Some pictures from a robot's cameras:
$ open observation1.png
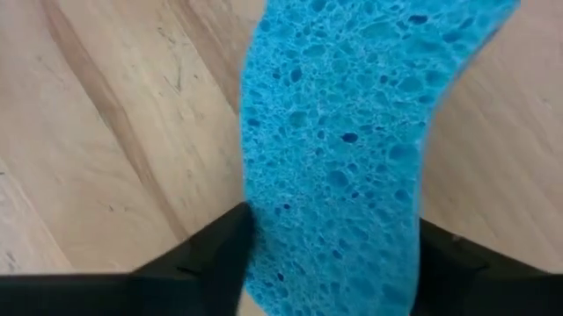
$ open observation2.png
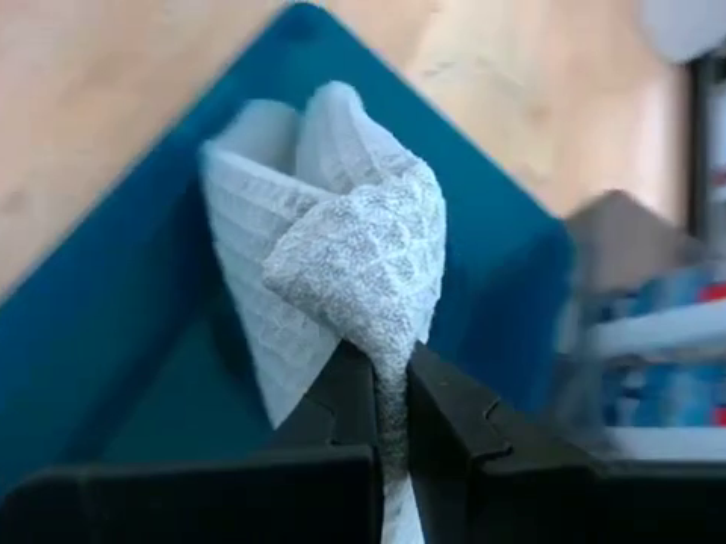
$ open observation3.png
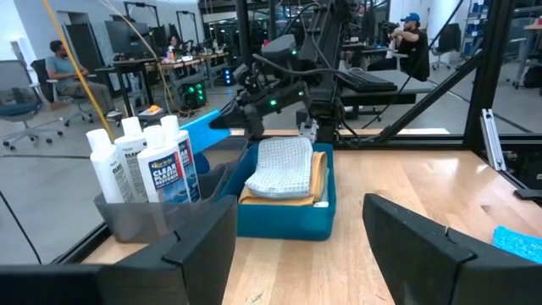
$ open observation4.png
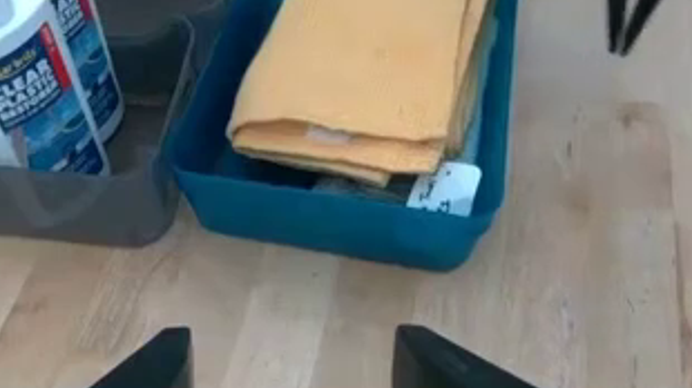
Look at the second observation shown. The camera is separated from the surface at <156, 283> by 21 cm.
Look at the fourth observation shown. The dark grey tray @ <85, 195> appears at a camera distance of 40 cm.
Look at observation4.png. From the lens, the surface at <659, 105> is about 53 cm away.
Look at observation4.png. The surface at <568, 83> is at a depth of 54 cm.
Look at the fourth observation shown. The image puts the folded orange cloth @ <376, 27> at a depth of 47 cm.
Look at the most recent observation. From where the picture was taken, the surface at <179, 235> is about 45 cm away.
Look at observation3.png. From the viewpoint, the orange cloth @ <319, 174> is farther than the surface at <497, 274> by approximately 47 cm.
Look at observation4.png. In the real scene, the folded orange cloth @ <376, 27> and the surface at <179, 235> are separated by 18 cm, point to point.
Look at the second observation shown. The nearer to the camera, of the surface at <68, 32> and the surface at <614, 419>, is the surface at <68, 32>.
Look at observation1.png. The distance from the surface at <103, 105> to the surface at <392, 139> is 10 cm.
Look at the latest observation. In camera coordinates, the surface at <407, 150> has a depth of 42 cm.
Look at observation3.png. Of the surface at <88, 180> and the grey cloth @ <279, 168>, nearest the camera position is the grey cloth @ <279, 168>.
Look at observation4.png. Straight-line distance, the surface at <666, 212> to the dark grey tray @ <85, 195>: 35 cm.
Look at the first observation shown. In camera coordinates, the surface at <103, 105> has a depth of 10 cm.
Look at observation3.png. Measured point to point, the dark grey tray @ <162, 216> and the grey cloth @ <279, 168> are 22 cm apart.
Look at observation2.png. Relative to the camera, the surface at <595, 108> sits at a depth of 46 cm.
